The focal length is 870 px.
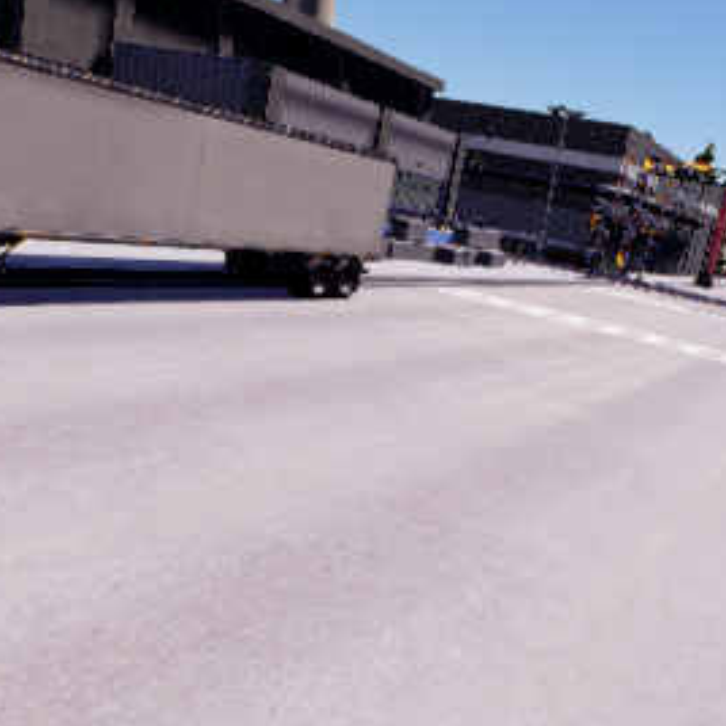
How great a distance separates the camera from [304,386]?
1334 cm

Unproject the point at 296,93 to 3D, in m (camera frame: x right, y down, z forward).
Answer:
(-2.35, -10.34, 33.73)

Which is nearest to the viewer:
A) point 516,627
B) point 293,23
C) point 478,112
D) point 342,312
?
point 516,627

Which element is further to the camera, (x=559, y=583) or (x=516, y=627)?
(x=559, y=583)

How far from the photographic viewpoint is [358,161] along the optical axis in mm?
22355

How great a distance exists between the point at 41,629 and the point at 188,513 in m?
2.24

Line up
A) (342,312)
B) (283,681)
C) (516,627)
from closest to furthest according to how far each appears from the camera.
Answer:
(283,681) → (516,627) → (342,312)

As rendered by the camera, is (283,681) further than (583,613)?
No

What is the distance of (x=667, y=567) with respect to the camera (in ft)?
27.5

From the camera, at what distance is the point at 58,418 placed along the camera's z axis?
9928mm

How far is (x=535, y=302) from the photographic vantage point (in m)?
33.6

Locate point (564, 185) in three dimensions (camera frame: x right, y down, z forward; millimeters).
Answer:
(15298, -13237, 63291)

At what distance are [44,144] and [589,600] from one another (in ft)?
38.1

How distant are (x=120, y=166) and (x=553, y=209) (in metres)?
48.6

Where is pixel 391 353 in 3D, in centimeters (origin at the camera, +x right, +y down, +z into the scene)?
(65, -19, 1724)

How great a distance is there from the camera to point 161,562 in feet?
22.6

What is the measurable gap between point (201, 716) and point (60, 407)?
5.99 metres

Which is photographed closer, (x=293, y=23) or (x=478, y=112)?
(x=293, y=23)

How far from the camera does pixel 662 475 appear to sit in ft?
38.4

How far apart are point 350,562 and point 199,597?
1448 mm

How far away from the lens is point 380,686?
5618 mm

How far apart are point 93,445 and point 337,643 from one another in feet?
13.8

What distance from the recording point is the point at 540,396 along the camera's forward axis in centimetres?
1560
